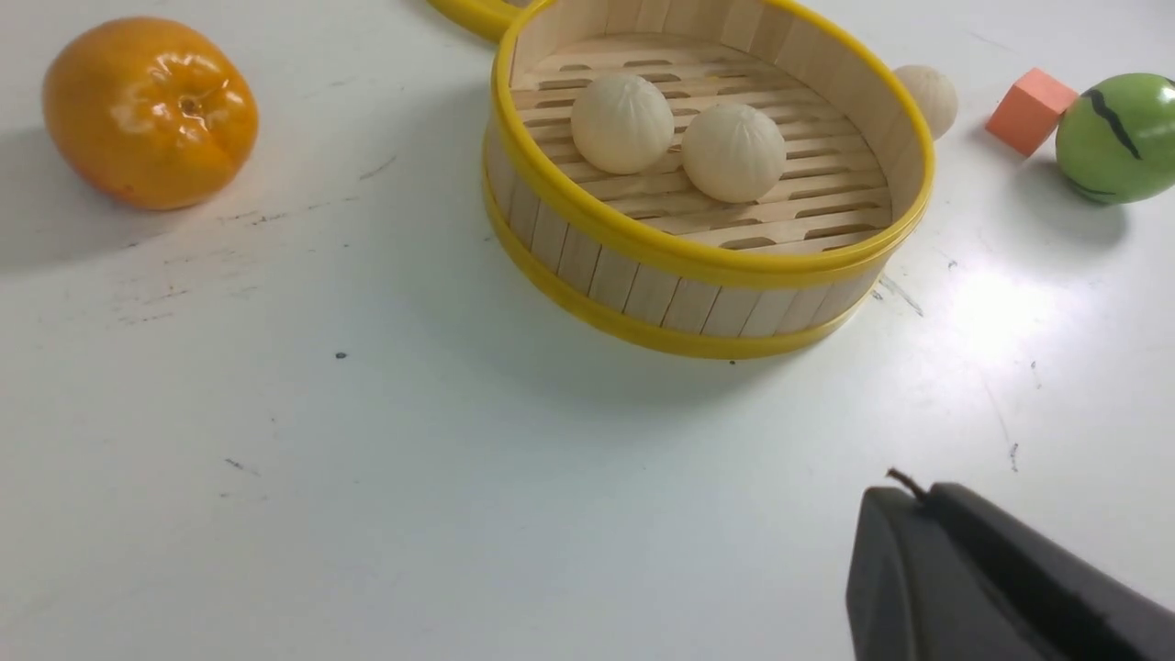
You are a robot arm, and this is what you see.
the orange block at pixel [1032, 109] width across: 37 millimetres
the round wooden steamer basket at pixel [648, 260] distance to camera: 348 millimetres
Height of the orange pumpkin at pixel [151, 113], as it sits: 75 millimetres
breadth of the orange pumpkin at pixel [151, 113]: 77 millimetres
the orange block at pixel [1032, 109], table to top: 45 millimetres
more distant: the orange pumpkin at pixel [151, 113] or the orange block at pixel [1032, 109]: The orange block
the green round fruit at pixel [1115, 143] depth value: 476 millimetres
